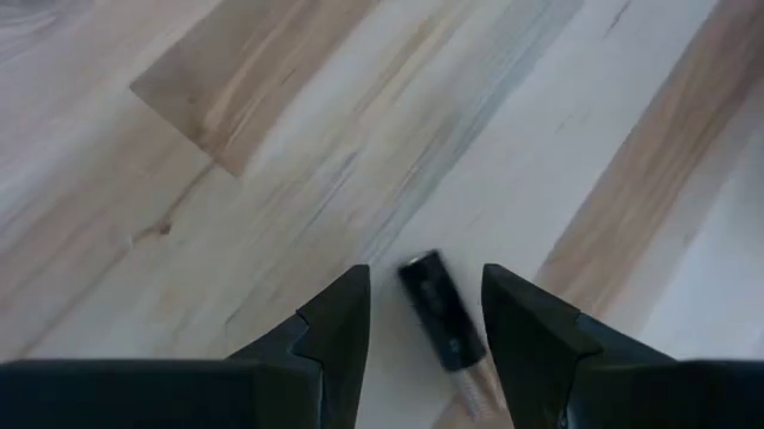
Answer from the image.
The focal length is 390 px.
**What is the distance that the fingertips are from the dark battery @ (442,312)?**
11 mm.

